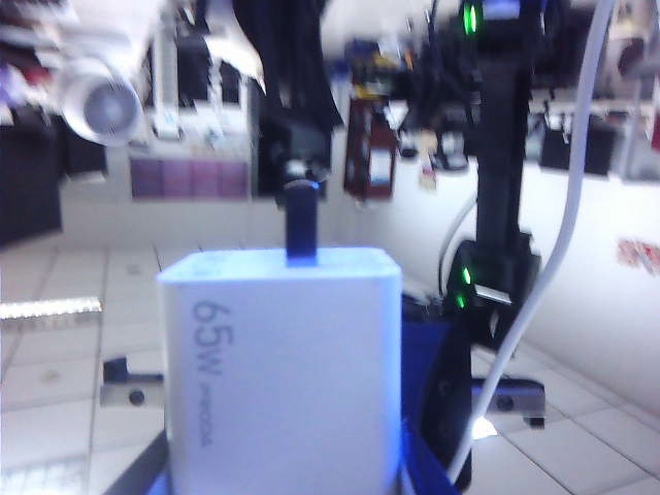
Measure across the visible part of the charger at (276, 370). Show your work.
Physical size ~ 3.9 cm
Edge pixels: (165, 370), (400, 370)
Apparent size = 400 - 165 = 235 px
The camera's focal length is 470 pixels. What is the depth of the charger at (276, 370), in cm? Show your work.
Depth = focal length * physical size / apparent size = 470 * 3.9 / 235 = 7.8 cm
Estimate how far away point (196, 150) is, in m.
5.678
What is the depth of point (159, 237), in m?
5.852
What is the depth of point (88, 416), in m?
2.851
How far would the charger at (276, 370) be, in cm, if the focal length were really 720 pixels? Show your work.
Depth = focal length * physical size / apparent size = 720 * 3.9 / 235 = 11.9 cm
